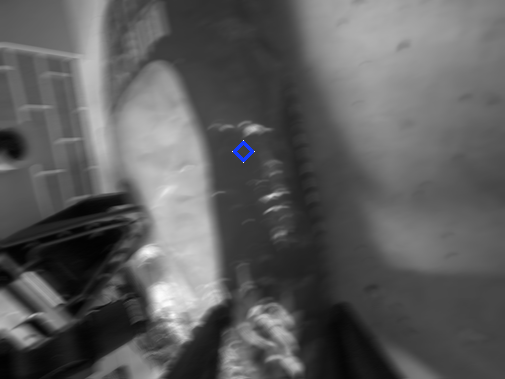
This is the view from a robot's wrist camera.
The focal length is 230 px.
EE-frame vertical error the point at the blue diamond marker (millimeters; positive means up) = 63
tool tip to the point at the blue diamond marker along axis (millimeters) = 12
